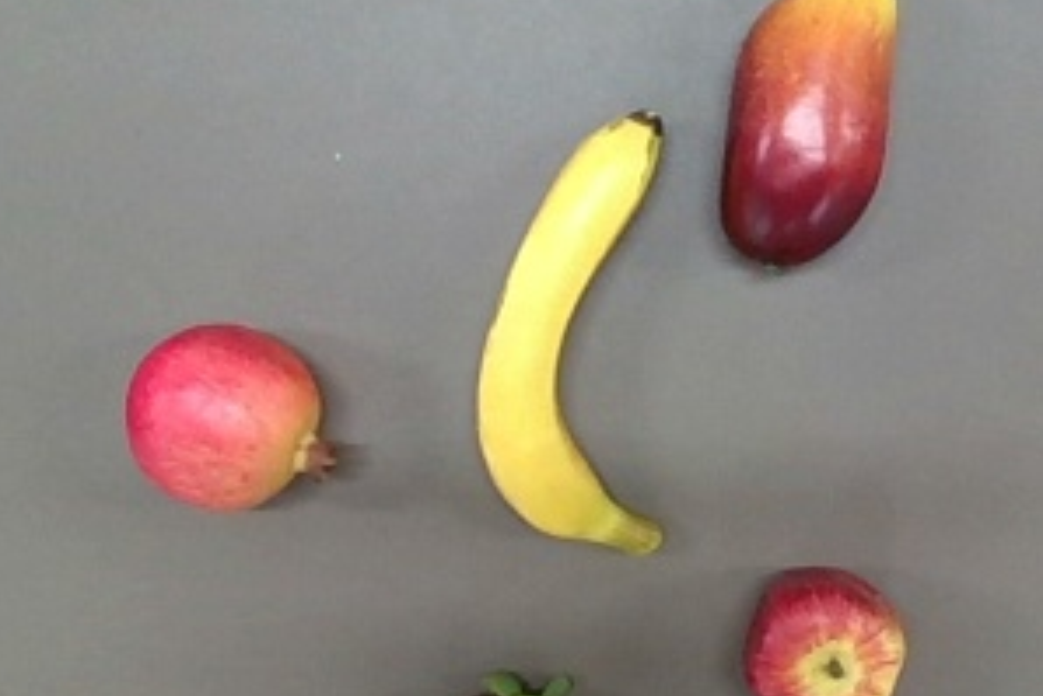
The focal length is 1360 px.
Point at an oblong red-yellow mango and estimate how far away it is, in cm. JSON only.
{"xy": [813, 110], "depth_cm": 52.5}
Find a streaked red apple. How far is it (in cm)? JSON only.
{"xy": [827, 652], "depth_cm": 55.7}
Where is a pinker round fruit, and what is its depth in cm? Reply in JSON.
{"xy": [225, 417], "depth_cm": 53.7}
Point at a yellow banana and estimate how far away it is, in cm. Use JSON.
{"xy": [558, 330], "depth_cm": 56.8}
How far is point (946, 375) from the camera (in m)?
0.60
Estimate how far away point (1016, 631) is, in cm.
62.0
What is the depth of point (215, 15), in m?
0.57
